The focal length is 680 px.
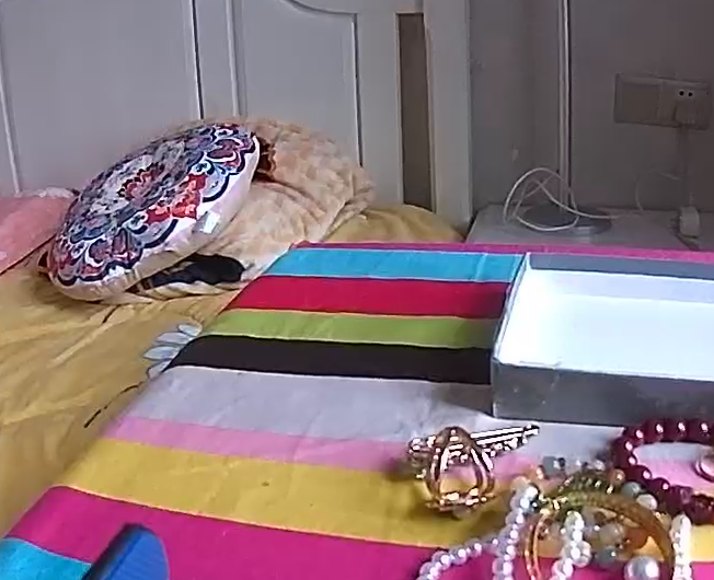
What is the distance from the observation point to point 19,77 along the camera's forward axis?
138.8 centimetres

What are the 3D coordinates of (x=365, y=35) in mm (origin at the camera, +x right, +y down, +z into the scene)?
(6, -462, 1167)

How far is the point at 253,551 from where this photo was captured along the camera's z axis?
27.1 cm

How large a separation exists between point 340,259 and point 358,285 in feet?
0.215

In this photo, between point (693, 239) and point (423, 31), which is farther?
point (423, 31)

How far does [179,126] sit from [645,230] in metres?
0.920

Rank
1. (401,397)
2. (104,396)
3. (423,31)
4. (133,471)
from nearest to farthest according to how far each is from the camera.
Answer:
(133,471)
(401,397)
(104,396)
(423,31)

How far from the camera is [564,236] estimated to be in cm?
104.4

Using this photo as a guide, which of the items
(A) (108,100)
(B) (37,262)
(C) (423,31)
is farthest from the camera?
(A) (108,100)

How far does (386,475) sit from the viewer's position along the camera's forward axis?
312mm

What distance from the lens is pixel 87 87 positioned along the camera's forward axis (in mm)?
1353

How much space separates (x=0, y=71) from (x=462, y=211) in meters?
1.134

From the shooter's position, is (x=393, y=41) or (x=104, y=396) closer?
(x=104, y=396)

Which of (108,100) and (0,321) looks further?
(108,100)

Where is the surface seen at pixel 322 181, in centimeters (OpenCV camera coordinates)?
(-6.1, -18.7, 115.1)

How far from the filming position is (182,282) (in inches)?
39.24

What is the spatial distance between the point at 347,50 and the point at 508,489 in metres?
1.045

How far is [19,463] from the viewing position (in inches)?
23.75

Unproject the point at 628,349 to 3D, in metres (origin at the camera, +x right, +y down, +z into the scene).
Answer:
(0.167, 0.036, 0.393)

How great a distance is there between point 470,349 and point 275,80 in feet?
3.150

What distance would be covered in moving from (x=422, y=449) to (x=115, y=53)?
1.274m

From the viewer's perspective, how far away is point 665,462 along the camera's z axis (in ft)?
0.960

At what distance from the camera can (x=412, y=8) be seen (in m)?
1.124
